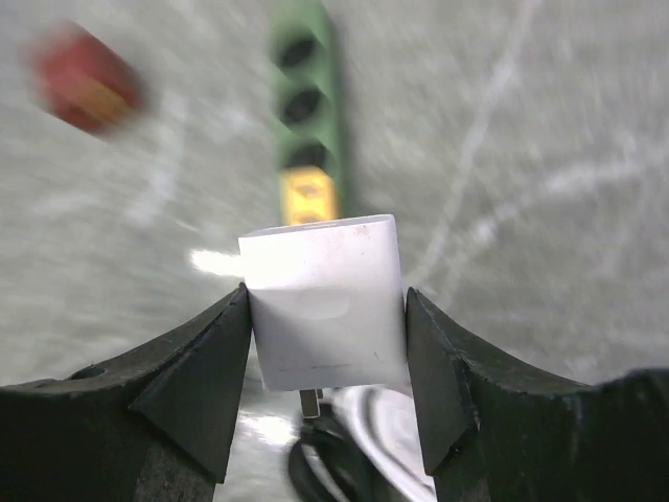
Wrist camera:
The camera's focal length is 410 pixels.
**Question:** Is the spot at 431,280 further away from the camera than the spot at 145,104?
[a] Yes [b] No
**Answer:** [b] No

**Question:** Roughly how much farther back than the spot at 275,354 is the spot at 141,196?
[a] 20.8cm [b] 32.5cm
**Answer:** [a] 20.8cm

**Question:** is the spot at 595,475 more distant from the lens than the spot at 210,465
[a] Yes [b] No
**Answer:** [b] No

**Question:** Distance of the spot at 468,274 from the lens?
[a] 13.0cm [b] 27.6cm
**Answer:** [b] 27.6cm

